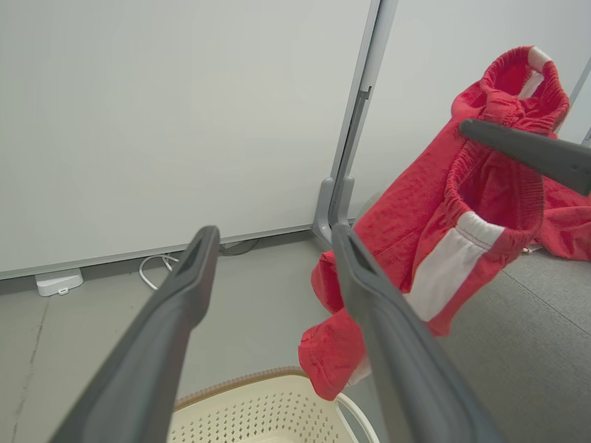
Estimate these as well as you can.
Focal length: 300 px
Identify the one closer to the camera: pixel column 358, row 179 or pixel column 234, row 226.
pixel column 234, row 226
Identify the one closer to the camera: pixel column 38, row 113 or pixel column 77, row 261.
pixel column 38, row 113
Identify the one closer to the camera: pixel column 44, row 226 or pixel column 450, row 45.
pixel column 44, row 226
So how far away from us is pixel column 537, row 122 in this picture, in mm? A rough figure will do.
184
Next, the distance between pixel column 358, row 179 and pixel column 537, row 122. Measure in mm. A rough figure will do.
780
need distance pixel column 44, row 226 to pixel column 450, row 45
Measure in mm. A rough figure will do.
1117
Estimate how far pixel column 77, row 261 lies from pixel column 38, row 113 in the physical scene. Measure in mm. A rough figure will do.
343
